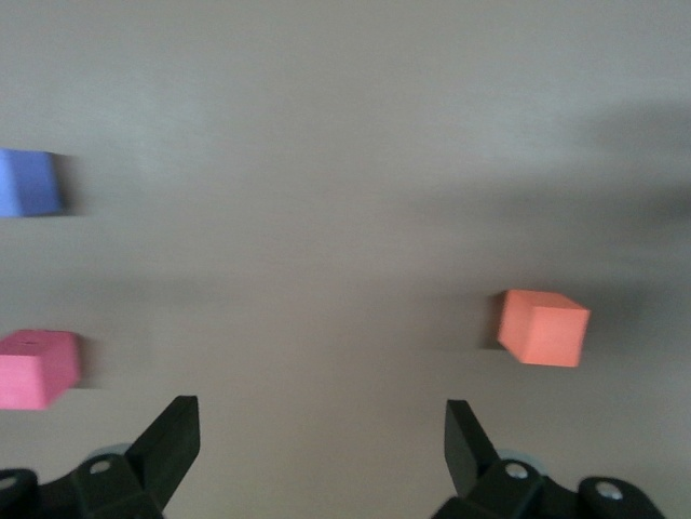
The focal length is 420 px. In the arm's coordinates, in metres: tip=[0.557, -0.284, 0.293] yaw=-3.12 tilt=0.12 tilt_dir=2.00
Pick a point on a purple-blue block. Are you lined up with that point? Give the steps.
Purple-blue block: at (29, 194)
Where the gripper would land: (325, 267)
Gap right in the picture ≈ -0.272 m
Gap up in the picture ≈ 0.088 m
Picture right, in the arm's axes = (cos(yaw), sin(yaw)) = (cos(-3.12), sin(-3.12)) = (-1.000, -0.022)
Picture up, in the arm's axes = (-sin(yaw), cos(yaw)) = (0.022, -1.000)
Move = gap right * picture right + gap up * picture up = -0.272 * (-1.000, -0.022) + 0.088 * (0.022, -1.000) = (0.274, -0.082) m
Goal = tip + move = (0.557, -0.284) + (0.274, -0.082) = (0.831, -0.366) m
Length of the move = sqrt(0.274^2 + (-0.082)^2) = 0.286 m
Lined up (within 0.02 m)? 0.286 >= 0.02, so no
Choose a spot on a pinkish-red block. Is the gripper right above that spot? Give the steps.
Pinkish-red block: at (39, 359)
Where the gripper would land: (325, 267)
Gap right in the picture ≈ -0.283 m
Gap up in the picture ≈ -0.071 m
Picture right, in the arm's axes = (cos(yaw), sin(yaw)) = (cos(-3.12), sin(-3.12)) = (-1.000, -0.022)
Picture up, in the arm's axes = (-sin(yaw), cos(yaw)) = (0.022, -1.000)
Move = gap right * picture right + gap up * picture up = -0.283 * (-1.000, -0.022) + (-0.071) * (0.022, -1.000) = (0.281, 0.077) m
Goal = tip + move = (0.557, -0.284) + (0.281, 0.077) = (0.838, -0.207) m
Length of the move = sqrt(0.281^2 + 0.077^2) = 0.291 m
Lined up (within 0.02 m)? 0.291 >= 0.02, so no
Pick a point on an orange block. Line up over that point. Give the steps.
Orange block: at (543, 323)
Where the gripper would land: (325, 267)
Gap right in the picture ≈ 0.214 m
Gap up in the picture ≈ -0.052 m
Picture right, in the arm's axes = (cos(yaw), sin(yaw)) = (cos(-3.12), sin(-3.12)) = (-1.000, -0.022)
Picture up, in the arm's axes = (-sin(yaw), cos(yaw)) = (0.022, -1.000)
Move = gap right * picture right + gap up * picture up = 0.214 * (-1.000, -0.022) + (-0.052) * (0.022, -1.000) = (-0.215, 0.047) m
Goal = tip + move = (0.557, -0.284) + (-0.215, 0.047) = (0.342, -0.237) m
Length of the move = sqrt((-0.215)^2 + 0.047^2) = 0.220 m
Already lined up (within 0.02 m)? 0.220 >= 0.02, so no
